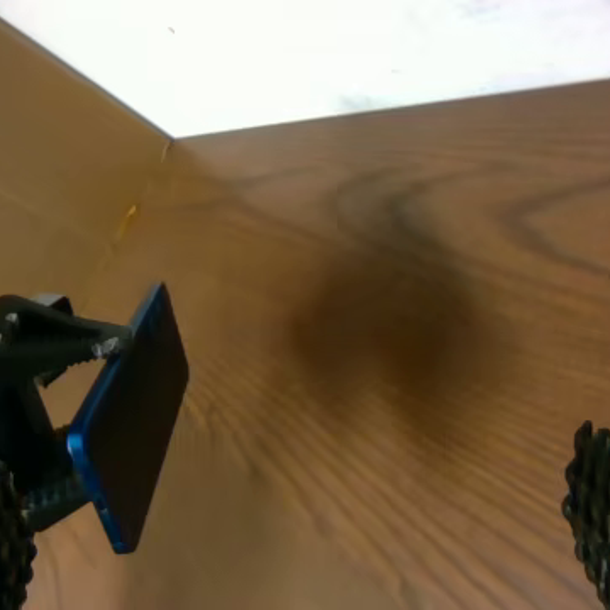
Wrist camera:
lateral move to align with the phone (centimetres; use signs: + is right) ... -7.4
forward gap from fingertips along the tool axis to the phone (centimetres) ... 14.8
